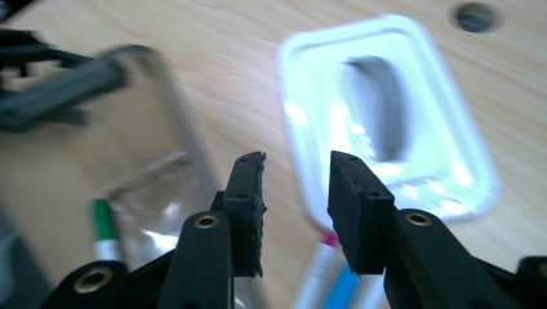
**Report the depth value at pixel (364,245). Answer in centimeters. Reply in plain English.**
Depth: 7.4cm.

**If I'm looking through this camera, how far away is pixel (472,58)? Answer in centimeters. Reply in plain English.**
It's about 30.3cm away.

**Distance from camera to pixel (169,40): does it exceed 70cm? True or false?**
False

